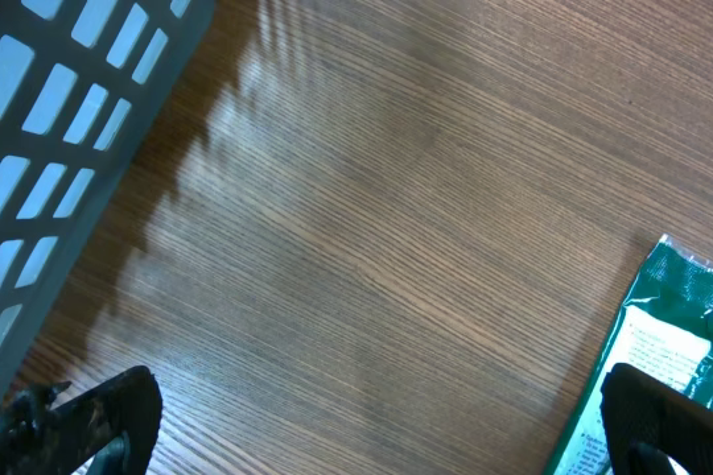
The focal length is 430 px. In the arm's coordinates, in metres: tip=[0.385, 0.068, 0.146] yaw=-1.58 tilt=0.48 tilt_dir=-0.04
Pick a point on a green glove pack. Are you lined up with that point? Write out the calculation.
Green glove pack: pixel (707, 331)
Going straight down, the gripper lands at: (378, 302)
Gap right in the image: about 0.193 m
Gap up in the image: about -0.016 m
Image right, in the arm's axes = (cos(yaw), sin(yaw)) = (cos(-1.58), sin(-1.58)) = (-0.009, -1.000)
Image up, in the arm's axes = (-sin(yaw), cos(yaw)) = (1.000, -0.009)
Move = gap right * image right + gap up * image up = 0.193 * (-0.009, -1.000) + (-0.016) * (1.000, -0.009) = (-0.018, -0.193) m
Goal = tip + move = (0.385, 0.068) + (-0.018, -0.193) = (0.367, -0.125) m
Length of the move = sqrt((-0.018)^2 + (-0.193)^2) = 0.194 m
Lined up (within 0.02 m)? 0.194 >= 0.02, so no
